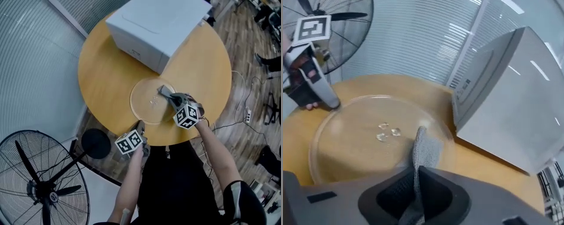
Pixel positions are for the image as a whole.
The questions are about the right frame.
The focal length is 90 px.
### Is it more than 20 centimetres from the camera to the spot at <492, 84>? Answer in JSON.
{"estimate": false}

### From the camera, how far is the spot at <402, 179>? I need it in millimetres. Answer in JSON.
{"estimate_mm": 69}

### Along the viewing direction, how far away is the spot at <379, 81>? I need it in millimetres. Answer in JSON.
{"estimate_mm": 328}

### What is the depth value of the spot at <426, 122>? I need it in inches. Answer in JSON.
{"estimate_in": 8.2}

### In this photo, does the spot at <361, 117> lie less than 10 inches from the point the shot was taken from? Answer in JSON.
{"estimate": true}

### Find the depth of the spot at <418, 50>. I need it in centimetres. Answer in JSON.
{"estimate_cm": 62.9}

